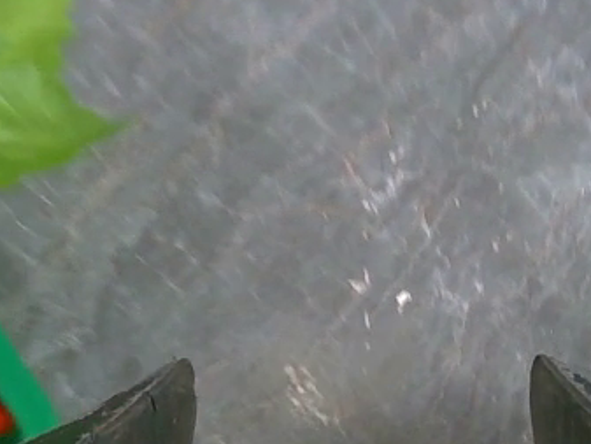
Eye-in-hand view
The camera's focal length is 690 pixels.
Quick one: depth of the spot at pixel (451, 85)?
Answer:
38.5 cm
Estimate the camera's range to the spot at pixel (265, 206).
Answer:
34.1 cm
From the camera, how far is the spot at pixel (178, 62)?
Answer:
34.5 cm
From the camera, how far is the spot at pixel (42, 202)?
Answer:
31.4 cm
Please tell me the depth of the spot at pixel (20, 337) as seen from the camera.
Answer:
29.9 cm
